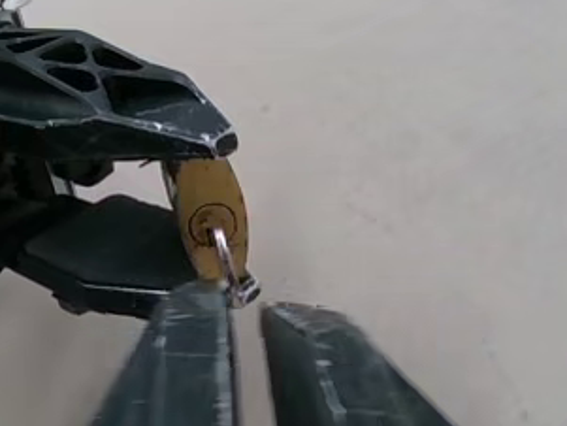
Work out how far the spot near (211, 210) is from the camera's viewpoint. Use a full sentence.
In this image, the depth of the spot near (211, 210) is roughly 15.0 cm.
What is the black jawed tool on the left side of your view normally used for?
It is a gripper, used for grasping and holding objects.
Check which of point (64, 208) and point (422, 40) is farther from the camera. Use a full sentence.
Of point (64, 208) and point (422, 40), the one with the larger depth is point (422, 40).
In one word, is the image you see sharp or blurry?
Blurry
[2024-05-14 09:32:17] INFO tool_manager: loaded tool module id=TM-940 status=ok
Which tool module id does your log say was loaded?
TM-940
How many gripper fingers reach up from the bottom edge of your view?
Two fingers
